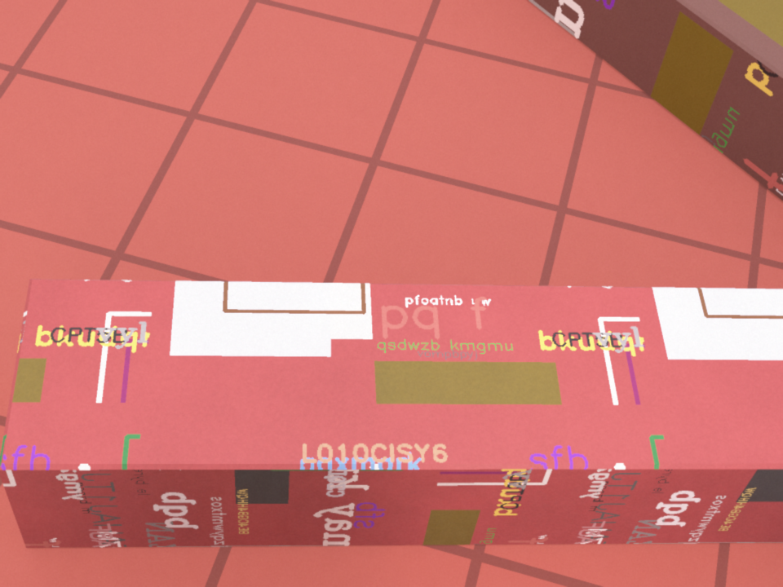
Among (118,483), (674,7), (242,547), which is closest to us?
(118,483)

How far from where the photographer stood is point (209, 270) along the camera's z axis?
0.304 meters

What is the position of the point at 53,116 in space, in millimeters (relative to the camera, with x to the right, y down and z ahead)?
(-92, -48, 331)

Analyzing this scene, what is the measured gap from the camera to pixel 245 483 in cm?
23.7

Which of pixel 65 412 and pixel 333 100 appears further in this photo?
pixel 333 100

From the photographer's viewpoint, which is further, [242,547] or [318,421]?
[242,547]

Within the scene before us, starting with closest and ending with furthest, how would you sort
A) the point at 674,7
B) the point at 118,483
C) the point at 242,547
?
the point at 118,483 → the point at 242,547 → the point at 674,7

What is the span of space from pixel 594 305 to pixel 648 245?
6.5 centimetres

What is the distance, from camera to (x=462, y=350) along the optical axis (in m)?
0.252

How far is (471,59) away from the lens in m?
0.359

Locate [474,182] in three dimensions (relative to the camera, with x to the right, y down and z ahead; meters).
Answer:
(0.023, -0.030, 0.329)

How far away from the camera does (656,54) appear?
34.4cm

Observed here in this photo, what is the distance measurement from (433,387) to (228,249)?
0.281ft

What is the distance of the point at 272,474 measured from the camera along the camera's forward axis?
234 millimetres

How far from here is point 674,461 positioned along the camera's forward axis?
0.241 meters

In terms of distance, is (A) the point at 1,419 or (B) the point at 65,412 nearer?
(B) the point at 65,412

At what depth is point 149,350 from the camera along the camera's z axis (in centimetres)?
24.6

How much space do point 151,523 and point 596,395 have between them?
0.095 metres

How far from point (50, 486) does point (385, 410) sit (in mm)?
66

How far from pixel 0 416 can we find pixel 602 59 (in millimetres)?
202

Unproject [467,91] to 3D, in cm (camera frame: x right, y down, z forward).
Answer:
(2.2, -5.8, 35.1)

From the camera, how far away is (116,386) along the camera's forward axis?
24.0 cm

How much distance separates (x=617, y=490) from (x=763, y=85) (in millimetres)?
130
